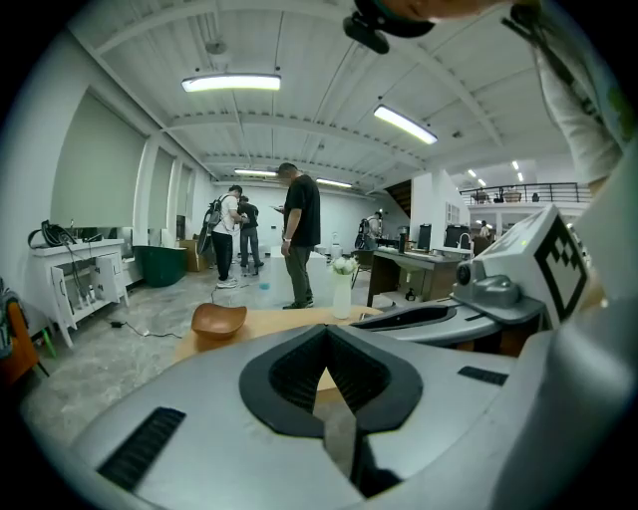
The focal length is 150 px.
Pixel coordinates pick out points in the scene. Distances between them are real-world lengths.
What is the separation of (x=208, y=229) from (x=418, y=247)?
15.042ft

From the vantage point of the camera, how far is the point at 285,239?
124.1cm

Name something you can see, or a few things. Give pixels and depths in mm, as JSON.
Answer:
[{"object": "table", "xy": [260, 321], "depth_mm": 651}]

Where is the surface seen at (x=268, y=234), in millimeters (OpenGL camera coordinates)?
(-1820, 614, -4891)

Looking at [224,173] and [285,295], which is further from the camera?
[224,173]

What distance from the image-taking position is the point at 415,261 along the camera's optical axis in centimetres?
107.1

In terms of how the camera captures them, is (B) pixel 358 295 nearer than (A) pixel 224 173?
Yes

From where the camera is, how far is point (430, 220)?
331.0 cm

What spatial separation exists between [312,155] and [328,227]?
2318mm

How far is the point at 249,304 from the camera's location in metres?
1.710

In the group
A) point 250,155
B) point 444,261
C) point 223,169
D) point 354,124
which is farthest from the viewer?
point 223,169

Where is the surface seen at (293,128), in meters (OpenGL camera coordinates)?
(-0.485, 2.075, -2.073)

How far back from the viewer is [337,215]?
5052 mm

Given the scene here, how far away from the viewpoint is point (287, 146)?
3.005 metres

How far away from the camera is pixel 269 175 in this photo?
417.6 cm

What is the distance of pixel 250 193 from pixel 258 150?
5.677 feet

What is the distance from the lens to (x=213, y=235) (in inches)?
76.99

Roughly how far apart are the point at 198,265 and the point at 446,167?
5.725 m
